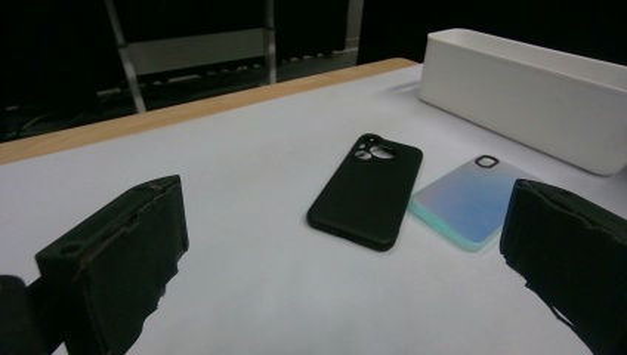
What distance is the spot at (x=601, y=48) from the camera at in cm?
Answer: 78.2 centimetres.
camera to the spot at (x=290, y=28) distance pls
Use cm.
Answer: 238.6 centimetres.
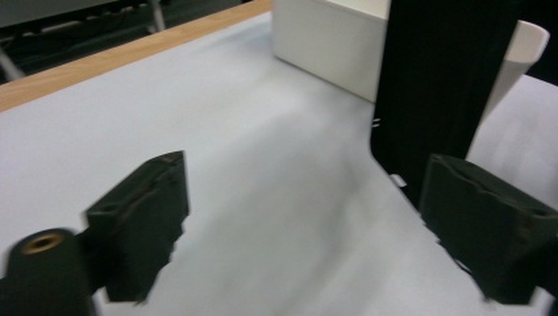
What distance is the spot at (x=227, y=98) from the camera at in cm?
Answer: 33.0 centimetres.
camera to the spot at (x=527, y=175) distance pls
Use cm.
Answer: 26.9 centimetres.
